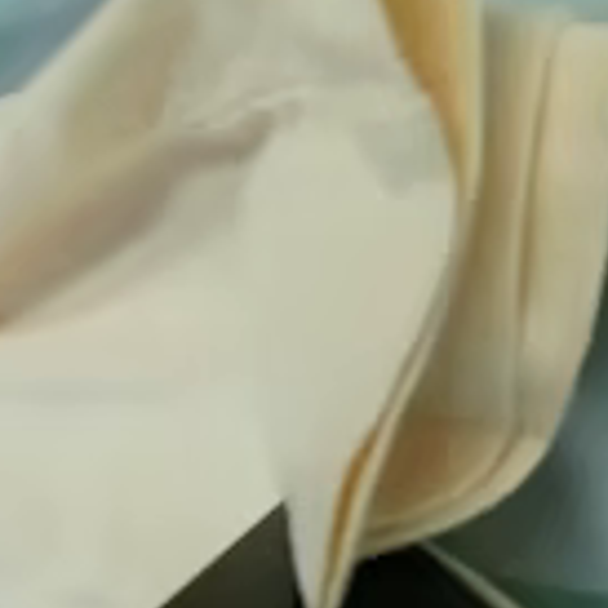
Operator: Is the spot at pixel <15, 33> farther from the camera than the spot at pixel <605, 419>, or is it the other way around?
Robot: The spot at pixel <15, 33> is deeper.
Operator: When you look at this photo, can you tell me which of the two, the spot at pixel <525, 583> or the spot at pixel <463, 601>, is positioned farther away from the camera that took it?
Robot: Looks like the spot at pixel <525, 583>.
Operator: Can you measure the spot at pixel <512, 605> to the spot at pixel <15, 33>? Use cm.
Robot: They're about 15.8 cm apart.
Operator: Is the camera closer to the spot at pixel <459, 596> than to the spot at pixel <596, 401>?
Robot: Yes.
